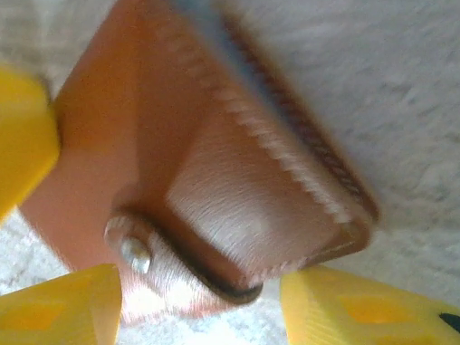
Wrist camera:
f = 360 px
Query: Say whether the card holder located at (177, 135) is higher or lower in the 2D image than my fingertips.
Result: higher
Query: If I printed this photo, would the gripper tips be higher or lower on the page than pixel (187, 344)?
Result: higher
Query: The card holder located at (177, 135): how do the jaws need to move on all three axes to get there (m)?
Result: 0.005 m to the left, 0.039 m up, 0.005 m forward
